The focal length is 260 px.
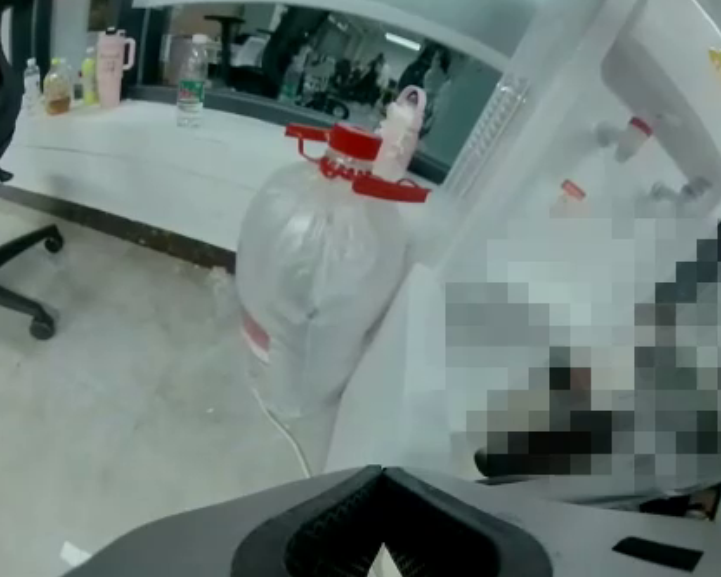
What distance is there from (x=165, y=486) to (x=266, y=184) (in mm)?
525

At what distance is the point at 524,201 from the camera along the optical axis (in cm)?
26.9

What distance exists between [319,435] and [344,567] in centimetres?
48.6

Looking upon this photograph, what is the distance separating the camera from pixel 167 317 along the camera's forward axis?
58.1cm

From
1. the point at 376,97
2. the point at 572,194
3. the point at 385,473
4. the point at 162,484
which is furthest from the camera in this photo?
the point at 376,97

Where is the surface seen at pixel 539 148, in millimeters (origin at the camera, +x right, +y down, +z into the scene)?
(170, -144, 215)

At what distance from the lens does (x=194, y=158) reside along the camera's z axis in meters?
0.56

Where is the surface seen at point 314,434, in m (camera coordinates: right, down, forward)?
(-0.100, 0.300, 0.485)

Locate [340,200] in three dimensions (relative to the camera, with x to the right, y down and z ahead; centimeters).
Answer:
(-2.2, -9.7, 28.7)

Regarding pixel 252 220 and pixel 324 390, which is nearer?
pixel 252 220

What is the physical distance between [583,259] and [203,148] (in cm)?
76.2

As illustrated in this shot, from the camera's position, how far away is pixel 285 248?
285 mm

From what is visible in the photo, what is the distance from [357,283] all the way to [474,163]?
0.24m

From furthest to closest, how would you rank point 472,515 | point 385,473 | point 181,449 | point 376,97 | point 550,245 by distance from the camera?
1. point 376,97
2. point 181,449
3. point 550,245
4. point 385,473
5. point 472,515

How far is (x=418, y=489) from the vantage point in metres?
0.07

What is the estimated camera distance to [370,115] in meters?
0.85

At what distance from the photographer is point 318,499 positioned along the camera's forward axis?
0.06 meters

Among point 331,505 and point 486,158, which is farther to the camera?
point 486,158

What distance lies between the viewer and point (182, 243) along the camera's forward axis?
70.2 cm

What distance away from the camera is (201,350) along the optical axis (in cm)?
54.8

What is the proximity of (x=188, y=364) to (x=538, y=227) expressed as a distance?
2.261 ft

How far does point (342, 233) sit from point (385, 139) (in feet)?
1.25

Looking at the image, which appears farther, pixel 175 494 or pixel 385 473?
pixel 175 494
